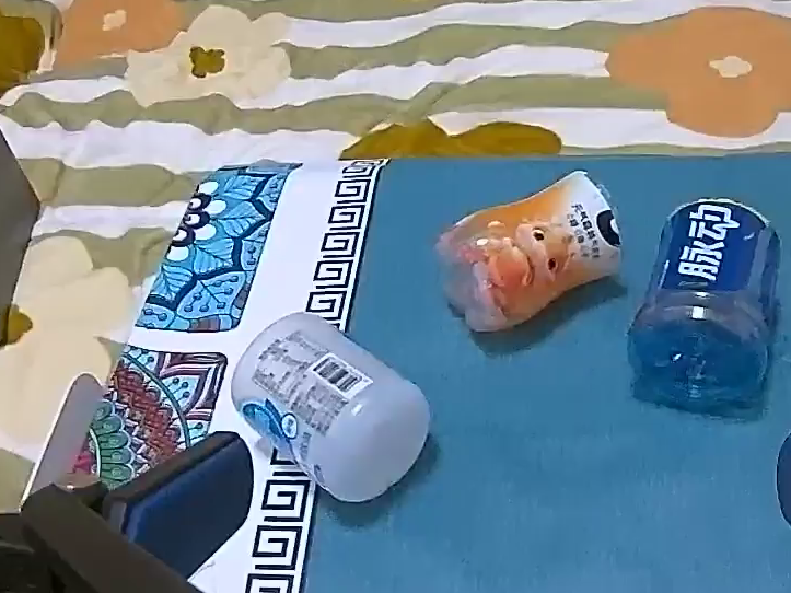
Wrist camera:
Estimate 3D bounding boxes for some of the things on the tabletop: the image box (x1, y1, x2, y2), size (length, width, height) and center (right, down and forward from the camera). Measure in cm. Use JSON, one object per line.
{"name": "white plastic bottle", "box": [232, 313, 430, 501], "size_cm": [7.6, 5.5, 6.0], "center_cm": [-2.9, 5.7, 36.4]}
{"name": "blue plastic bottle", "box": [629, 199, 780, 412], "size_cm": [8.6, 6.2, 6.2], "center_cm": [14.9, 0.9, 36.9]}

